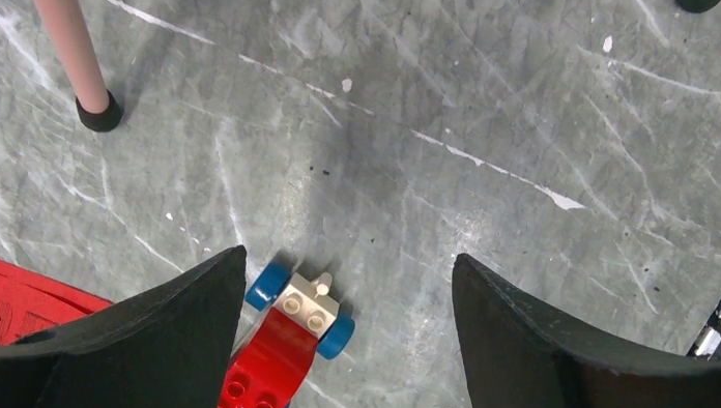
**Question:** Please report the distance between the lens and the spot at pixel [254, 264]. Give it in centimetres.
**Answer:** 26.7 centimetres

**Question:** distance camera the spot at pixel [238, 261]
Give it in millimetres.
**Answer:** 143 millimetres

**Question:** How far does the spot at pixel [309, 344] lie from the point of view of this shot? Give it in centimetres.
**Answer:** 23.3 centimetres

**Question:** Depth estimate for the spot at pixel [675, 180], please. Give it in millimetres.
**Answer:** 250 millimetres

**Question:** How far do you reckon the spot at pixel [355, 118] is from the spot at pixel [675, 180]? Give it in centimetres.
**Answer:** 18.6 centimetres

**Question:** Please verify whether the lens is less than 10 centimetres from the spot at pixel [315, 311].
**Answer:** No

